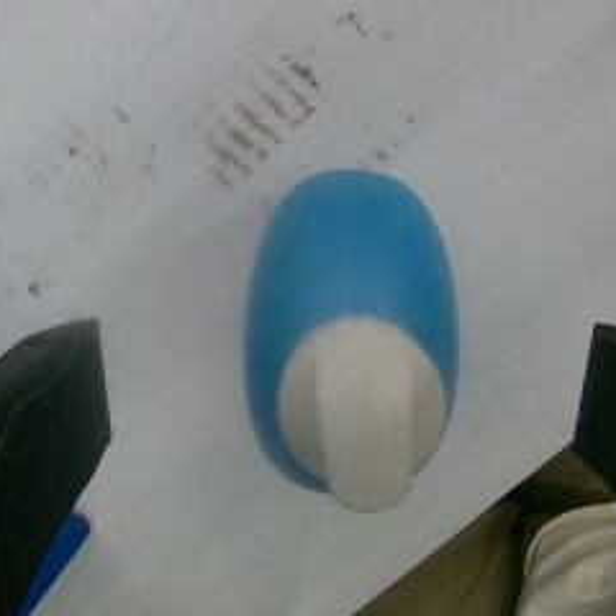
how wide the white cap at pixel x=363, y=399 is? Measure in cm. 3.2cm, roughly.
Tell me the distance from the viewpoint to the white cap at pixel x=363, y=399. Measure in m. Estimated at 0.100m.
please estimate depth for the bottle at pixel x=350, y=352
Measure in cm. Around 10.4cm.
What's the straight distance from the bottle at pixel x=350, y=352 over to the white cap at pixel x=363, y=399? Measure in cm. Looks like 0.9cm.
